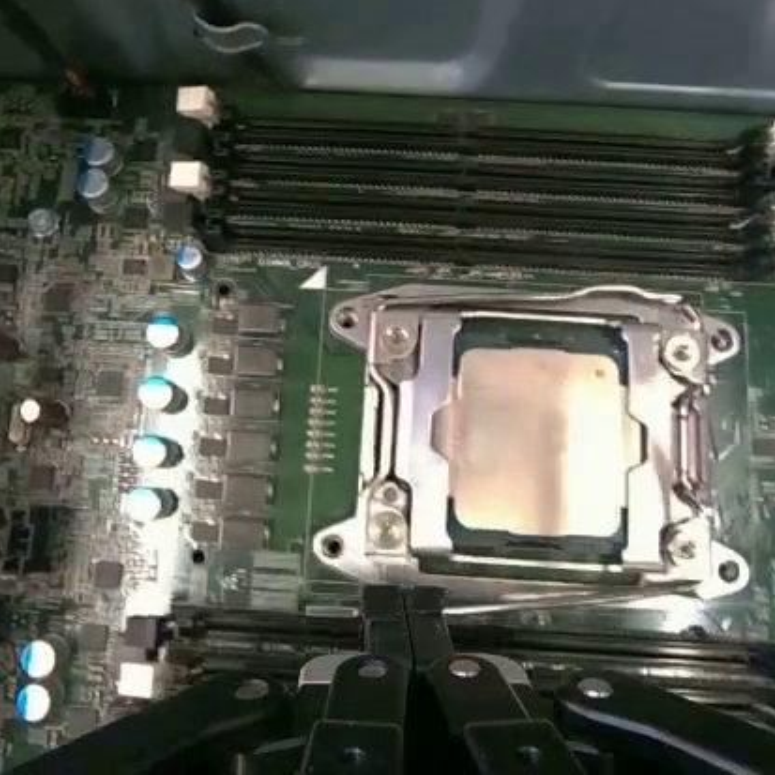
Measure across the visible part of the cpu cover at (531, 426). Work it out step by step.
True size ≈ 7.3 cm
Edges: (531, 295), (531, 601)
Size in the image = 601 − 295 = 306 px
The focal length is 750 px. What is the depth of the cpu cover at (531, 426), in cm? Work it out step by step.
Depth = focal length × true size / size in the image = 750 × 7.3 / 306 = 17.9 cm
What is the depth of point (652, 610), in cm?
17.3
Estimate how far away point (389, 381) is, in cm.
18.1
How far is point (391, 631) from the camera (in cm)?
13.3
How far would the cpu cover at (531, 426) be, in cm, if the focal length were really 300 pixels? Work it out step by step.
Depth = focal length × true size / size in the image = 300 × 7.3 / 306 = 7.2 cm
